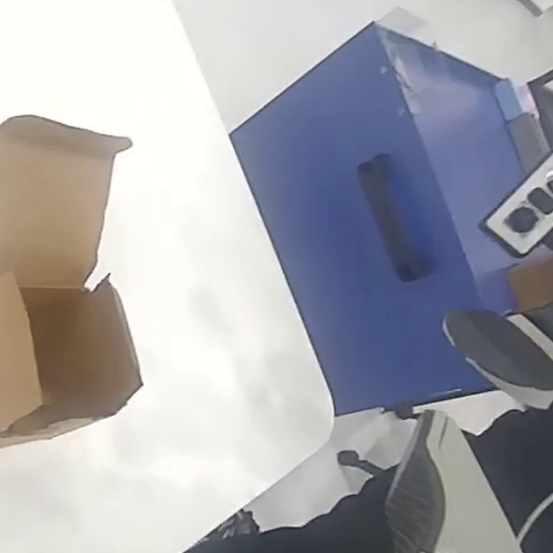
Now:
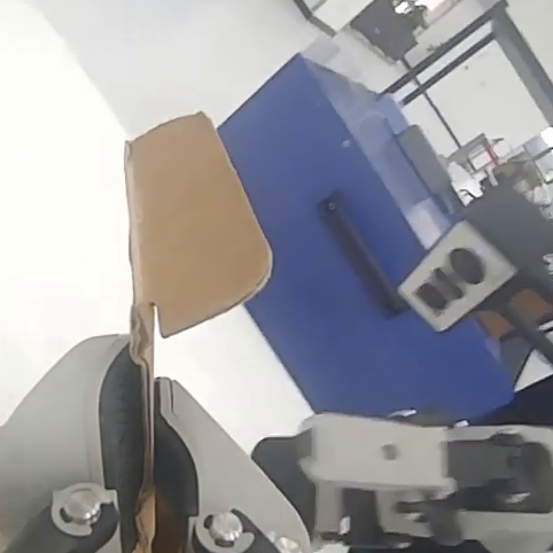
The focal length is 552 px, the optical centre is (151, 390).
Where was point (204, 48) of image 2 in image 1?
[380, 9]
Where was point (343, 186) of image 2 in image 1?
[391, 152]
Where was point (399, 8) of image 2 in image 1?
out of view
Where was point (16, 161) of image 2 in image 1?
[87, 85]
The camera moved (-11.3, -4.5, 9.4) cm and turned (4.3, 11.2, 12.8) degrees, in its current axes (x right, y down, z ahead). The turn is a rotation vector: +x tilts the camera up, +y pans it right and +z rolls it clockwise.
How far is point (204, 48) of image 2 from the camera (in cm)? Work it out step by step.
In image 1: (380, 9)
Lens distortion: too large to triangulate
Depth ≈ 298.6 cm
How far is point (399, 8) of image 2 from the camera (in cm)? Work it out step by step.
In image 1: out of view, so can't triangulate
Depth ≈ 554.1 cm
